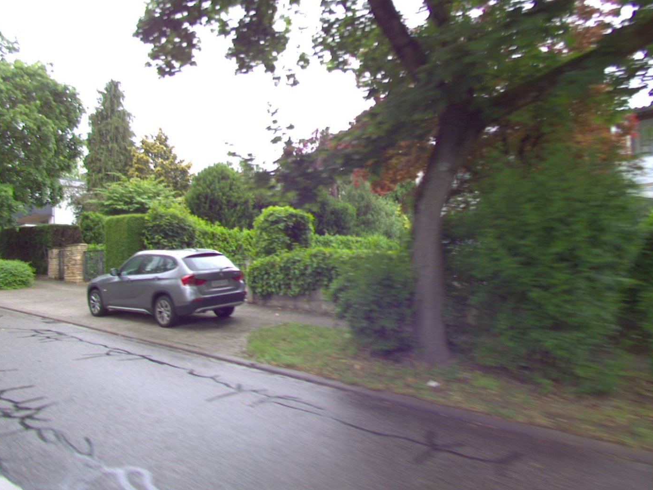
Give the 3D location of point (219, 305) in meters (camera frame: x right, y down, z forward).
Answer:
(-2.18, 1.20, 9.45)

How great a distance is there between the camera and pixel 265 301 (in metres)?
12.3

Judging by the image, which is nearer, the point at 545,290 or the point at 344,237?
the point at 545,290

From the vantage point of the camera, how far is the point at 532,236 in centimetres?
503

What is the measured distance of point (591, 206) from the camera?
4716 mm

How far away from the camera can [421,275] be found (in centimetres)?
625

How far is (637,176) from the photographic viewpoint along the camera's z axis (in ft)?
15.9

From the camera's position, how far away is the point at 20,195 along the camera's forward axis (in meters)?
20.7

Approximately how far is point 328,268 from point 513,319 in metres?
4.14

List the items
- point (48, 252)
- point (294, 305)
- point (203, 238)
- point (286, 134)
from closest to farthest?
point (286, 134) → point (294, 305) → point (203, 238) → point (48, 252)

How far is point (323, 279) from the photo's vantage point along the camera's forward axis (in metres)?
11.2

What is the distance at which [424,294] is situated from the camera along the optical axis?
6.24 m

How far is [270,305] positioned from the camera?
40.3 ft

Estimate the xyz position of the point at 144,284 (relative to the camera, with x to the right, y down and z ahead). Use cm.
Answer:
(-385, 81, 975)

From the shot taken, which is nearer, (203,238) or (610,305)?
(610,305)

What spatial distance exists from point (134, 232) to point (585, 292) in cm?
1454

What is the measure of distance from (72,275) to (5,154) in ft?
29.2

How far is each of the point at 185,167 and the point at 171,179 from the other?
221 cm

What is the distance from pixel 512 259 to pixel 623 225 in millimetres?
1045

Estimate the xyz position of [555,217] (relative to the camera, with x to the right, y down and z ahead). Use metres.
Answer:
(2.24, -0.26, 4.80)

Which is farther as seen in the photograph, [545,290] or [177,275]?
[177,275]

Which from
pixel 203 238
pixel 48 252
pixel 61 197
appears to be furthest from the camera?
pixel 61 197

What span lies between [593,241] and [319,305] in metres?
7.17
